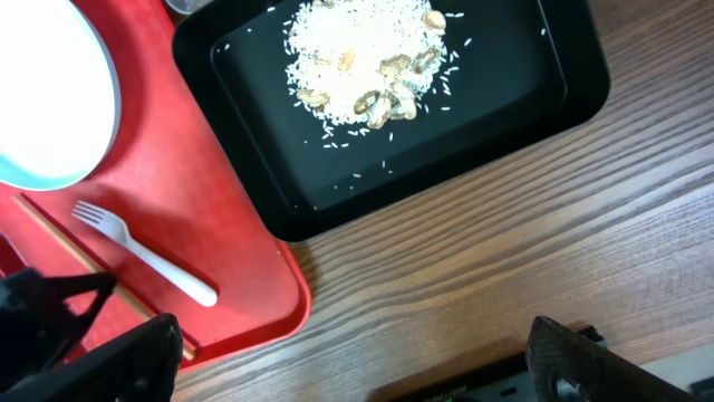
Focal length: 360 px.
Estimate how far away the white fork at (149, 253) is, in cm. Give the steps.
True span: about 16.4 cm
Opposite edges: (77, 203), (215, 299)
Apparent span = sqrt((215 - 77)^2 + (299 - 203)^2) = 168 px
Distance = focal length * true span / apparent span = 360 * 16.4 / 168 = 35.1 cm
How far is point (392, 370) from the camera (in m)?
0.369
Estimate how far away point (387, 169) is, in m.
0.308
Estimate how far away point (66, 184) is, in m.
0.324
